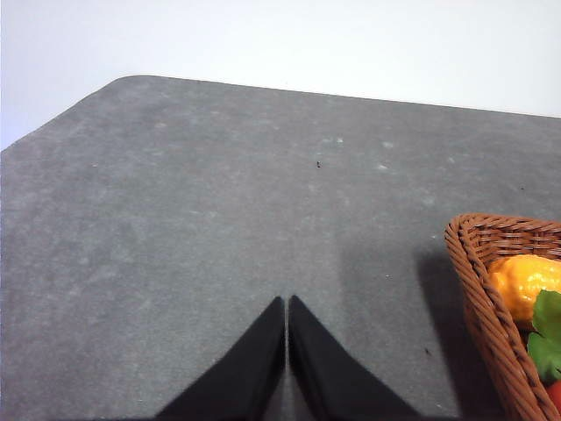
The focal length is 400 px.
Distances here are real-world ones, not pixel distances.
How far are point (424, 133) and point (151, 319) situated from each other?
48.4cm

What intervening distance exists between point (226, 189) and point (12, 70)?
0.592 meters

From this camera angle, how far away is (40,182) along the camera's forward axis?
393mm

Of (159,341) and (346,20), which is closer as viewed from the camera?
(159,341)

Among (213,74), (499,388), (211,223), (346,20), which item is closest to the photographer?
(499,388)

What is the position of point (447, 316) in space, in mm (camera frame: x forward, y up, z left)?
(294, -78, -114)

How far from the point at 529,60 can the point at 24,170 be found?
0.759m

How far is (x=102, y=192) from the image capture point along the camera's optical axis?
0.388 meters

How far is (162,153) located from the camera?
0.470 m

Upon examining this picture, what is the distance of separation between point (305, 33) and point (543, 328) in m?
0.596

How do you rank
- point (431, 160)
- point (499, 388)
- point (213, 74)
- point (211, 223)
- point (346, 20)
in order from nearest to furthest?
point (499, 388) → point (211, 223) → point (431, 160) → point (346, 20) → point (213, 74)

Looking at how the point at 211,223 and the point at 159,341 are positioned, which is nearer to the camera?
the point at 159,341

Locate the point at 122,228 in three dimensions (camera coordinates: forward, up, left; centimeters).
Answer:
(34.5, -1.6, 14.6)

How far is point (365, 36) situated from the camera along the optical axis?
26.46 inches

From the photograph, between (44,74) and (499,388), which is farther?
(44,74)

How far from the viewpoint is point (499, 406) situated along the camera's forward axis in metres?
0.236

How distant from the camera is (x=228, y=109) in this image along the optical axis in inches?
24.39

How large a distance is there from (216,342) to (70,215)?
0.633 feet

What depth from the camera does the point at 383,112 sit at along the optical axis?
669 millimetres

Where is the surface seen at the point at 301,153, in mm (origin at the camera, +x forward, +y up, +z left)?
(508, 73, -13)

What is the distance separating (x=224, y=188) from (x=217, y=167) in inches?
1.86

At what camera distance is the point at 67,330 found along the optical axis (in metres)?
0.253

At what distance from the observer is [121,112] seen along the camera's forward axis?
0.565 meters
